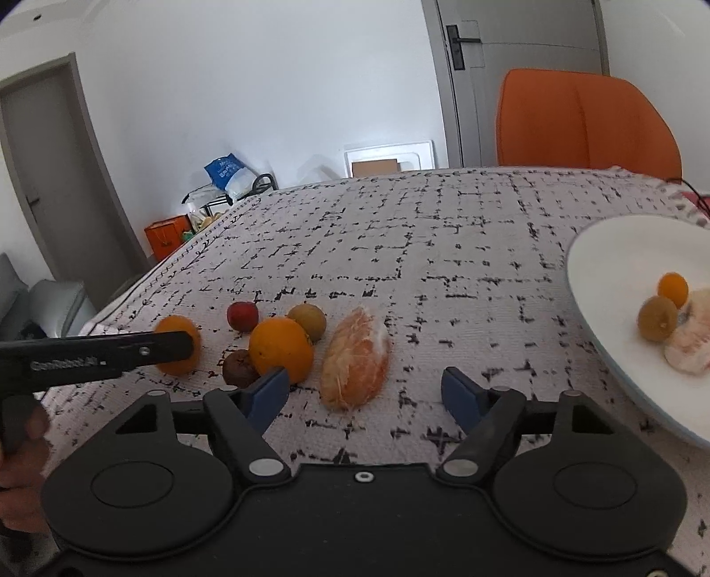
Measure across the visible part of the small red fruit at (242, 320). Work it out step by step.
True size ≈ 2.4 cm
Edge pixels: (242, 301), (242, 334)
Size in the image = 334 − 301 = 33 px
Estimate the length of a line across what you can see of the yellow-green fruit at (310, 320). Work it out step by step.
True size ≈ 2.5 cm
Edge pixels: (296, 305), (324, 334)
Size in the image = √((324 − 296)² + (334 − 305)²) = 40 px
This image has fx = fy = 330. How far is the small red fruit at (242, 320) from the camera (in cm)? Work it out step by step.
Distance from the camera = focal length × true size / size in the image = 330 × 2.4 / 33 = 24.0 cm
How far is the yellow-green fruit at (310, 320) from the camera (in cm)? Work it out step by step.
Distance from the camera = focal length × true size / size in the image = 330 × 2.5 / 40 = 20.6 cm
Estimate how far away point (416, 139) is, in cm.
151.6
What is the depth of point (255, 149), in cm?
175.9
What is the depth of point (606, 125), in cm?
51.8
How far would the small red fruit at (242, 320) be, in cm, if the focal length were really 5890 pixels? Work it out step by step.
Distance from the camera = focal length × true size / size in the image = 5890 × 2.4 / 33 = 428.4 cm
